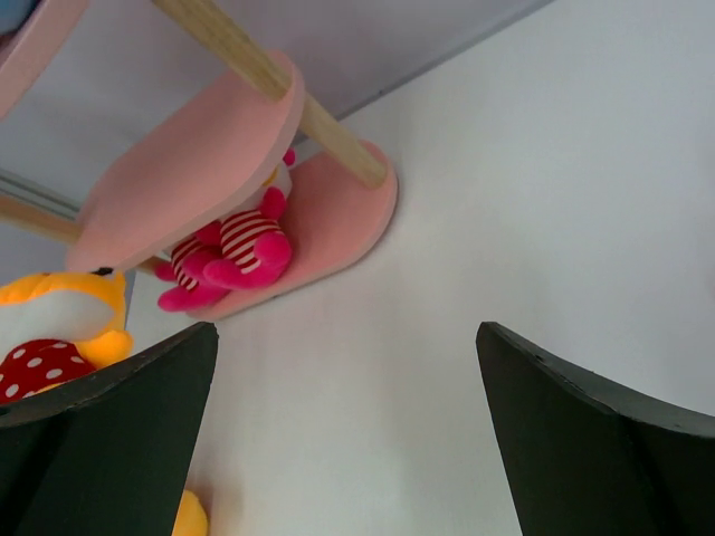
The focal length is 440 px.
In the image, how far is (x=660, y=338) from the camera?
1.057 ft

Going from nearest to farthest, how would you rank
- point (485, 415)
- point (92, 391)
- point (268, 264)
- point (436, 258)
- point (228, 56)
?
1. point (92, 391)
2. point (228, 56)
3. point (485, 415)
4. point (436, 258)
5. point (268, 264)

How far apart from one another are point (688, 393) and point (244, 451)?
1.477 feet

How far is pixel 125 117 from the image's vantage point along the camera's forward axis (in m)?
0.658

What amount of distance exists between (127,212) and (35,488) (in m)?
0.487

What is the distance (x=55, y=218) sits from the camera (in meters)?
0.538

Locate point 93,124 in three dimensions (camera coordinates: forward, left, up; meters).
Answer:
(0.666, 0.406, 0.226)

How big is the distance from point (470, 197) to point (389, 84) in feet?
0.840

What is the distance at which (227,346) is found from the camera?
0.611m

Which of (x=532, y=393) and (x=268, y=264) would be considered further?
(x=268, y=264)

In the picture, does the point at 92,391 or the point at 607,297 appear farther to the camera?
the point at 607,297

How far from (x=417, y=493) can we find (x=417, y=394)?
86mm

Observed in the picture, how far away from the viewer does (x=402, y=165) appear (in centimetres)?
53.7

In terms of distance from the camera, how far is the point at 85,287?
13.04 inches

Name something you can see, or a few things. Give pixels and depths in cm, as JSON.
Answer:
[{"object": "red-striped toy", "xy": [236, 251], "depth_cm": 53.2}]

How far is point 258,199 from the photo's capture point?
1.751ft

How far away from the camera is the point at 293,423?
0.496 meters

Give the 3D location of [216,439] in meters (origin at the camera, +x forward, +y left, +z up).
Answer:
(0.561, 0.182, -0.216)
